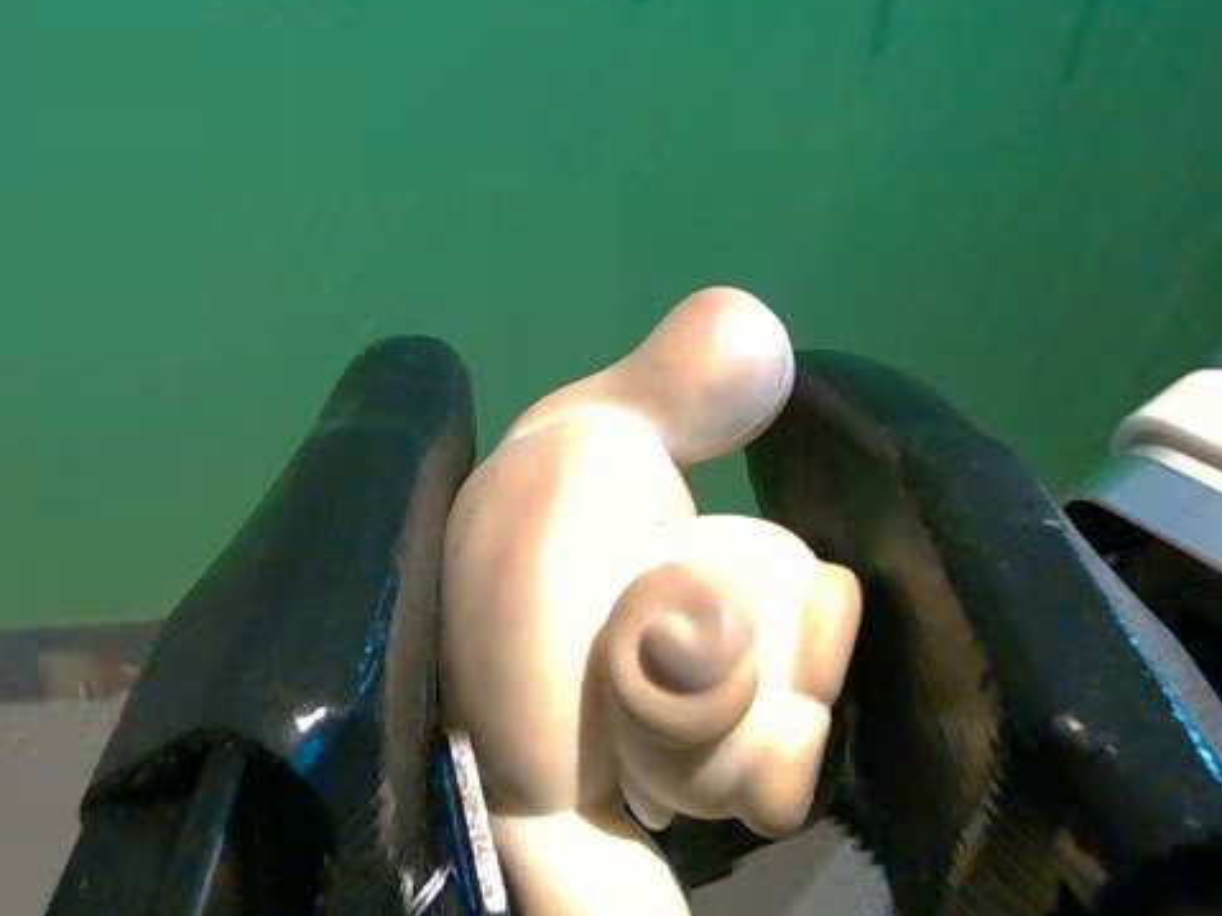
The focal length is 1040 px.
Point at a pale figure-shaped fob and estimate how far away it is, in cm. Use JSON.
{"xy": [649, 651], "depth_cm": 6.9}
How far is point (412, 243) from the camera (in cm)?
32.7
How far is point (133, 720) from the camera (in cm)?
6.2
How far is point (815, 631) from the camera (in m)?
0.074
